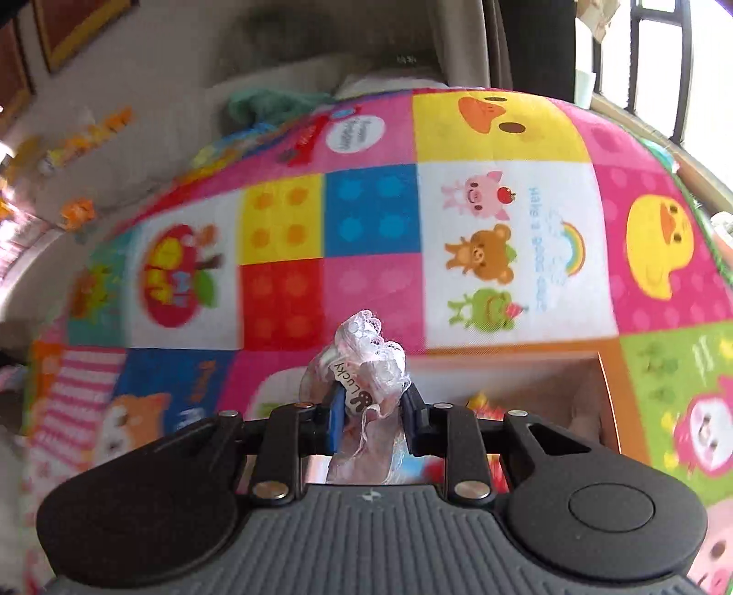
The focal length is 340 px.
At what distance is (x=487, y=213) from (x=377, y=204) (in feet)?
0.36

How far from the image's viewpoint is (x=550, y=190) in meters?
0.30

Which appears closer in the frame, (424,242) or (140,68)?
(424,242)

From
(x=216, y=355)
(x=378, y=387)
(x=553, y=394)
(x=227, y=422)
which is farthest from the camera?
(x=216, y=355)

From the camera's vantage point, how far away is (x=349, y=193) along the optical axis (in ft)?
1.12

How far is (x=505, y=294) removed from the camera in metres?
0.31

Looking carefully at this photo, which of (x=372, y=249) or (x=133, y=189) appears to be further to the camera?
(x=133, y=189)

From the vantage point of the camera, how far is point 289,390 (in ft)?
1.01

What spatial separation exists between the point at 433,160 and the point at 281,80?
2.452 ft

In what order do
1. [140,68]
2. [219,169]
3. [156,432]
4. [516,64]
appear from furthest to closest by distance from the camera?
[140,68]
[516,64]
[219,169]
[156,432]

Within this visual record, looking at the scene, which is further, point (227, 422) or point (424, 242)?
point (424, 242)

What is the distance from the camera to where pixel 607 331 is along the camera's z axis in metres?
0.28

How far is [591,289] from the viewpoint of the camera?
0.980 feet

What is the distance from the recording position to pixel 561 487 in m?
0.05

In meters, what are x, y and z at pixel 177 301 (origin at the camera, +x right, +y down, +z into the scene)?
(-0.239, -0.009, 0.371)

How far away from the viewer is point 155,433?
0.942 ft

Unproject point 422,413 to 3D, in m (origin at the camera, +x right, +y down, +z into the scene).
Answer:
(0.015, 0.031, 0.098)

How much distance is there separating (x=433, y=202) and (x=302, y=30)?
34.98 inches

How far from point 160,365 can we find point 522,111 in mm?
540

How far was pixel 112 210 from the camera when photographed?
1087 mm

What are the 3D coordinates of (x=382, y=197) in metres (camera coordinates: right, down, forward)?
(0.011, -0.115, 0.335)

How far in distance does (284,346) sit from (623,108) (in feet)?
11.13

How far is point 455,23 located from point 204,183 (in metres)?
0.54
